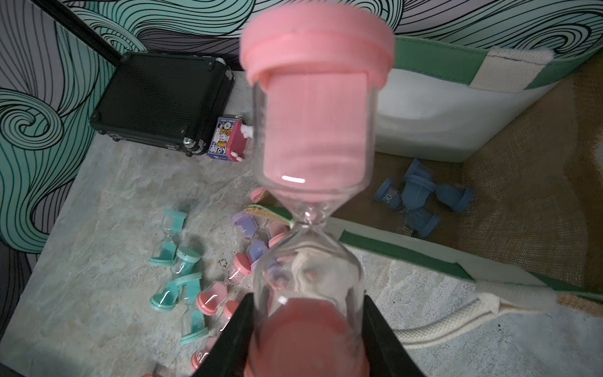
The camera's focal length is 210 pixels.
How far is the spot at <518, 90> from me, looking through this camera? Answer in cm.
18.4 cm

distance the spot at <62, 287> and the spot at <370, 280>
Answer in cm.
63.6 cm

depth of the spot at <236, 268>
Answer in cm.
39.8 cm

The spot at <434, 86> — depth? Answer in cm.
20.8 cm

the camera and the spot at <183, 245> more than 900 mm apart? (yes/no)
no

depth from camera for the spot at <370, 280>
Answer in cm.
35.9 cm

